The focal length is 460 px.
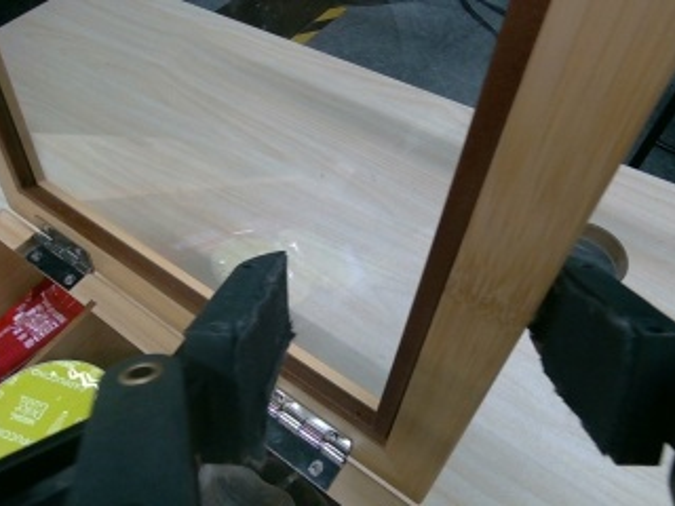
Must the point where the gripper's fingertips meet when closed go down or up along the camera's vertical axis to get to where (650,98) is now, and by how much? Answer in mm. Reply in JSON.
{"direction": "up", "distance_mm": 27}

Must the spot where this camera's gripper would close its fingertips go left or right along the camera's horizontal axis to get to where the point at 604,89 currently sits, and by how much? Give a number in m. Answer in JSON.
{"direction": "right", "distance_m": 0.020}

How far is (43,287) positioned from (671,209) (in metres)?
0.368

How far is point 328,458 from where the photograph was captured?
156mm

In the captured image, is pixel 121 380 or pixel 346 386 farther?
pixel 346 386

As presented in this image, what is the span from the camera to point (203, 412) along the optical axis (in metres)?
0.072

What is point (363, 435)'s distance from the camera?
0.475 feet

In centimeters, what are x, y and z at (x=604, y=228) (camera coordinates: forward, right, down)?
(27.6, 16.8, -1.5)

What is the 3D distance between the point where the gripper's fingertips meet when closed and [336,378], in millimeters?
56

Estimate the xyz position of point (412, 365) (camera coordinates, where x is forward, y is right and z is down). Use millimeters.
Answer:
(116, 19, 29)

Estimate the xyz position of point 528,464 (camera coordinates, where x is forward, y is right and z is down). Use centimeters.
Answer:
(21.2, 9.1, 10.1)

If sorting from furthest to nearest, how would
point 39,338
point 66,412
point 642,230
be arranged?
1. point 642,230
2. point 39,338
3. point 66,412

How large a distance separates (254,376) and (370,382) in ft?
0.244

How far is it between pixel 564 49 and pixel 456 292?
4.9 cm

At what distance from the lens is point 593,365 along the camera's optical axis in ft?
0.242

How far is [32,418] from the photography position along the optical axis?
172mm

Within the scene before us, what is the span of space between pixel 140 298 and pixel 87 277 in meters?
0.031

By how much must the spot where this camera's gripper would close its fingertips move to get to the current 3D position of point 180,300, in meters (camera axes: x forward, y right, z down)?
(0.064, -0.075, 0.011)

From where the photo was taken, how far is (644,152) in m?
0.894

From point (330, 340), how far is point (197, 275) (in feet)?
0.201

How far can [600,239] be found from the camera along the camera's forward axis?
0.278 m

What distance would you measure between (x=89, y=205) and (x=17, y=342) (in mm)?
72

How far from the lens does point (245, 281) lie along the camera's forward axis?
8.8cm

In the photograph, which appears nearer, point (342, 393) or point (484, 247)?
point (484, 247)

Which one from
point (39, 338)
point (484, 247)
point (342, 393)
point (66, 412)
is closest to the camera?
point (484, 247)

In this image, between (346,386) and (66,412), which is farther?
(66,412)

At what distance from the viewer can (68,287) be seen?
0.669ft
